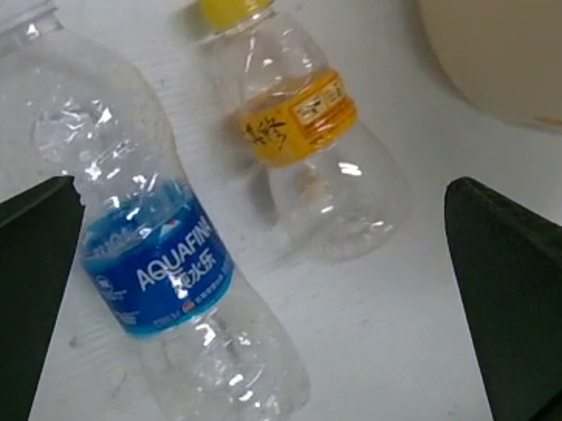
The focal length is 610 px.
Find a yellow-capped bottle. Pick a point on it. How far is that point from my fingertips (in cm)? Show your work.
Where the fingertips would meet: pixel (260, 189), depth: about 14.9 cm
Yellow-capped bottle: pixel (336, 183), depth: about 29.5 cm
Forward = object depth - fingertip depth = 29.5 - 14.9 = 14.6 cm
Right of the fingertips: about 3.1 cm
Down from the fingertips: about 1.3 cm
Total distance = sqrt(forward^2 + right^2 + down^2) = sqrt(14.6^2 + 3.1^2 + 1.3^2) = 15.0 cm
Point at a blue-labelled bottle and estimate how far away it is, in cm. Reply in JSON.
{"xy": [223, 366], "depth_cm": 28.5}
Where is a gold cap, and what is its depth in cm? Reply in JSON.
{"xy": [226, 5], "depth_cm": 27.5}
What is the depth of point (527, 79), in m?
0.311
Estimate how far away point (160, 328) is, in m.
0.245
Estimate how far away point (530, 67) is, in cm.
30.3
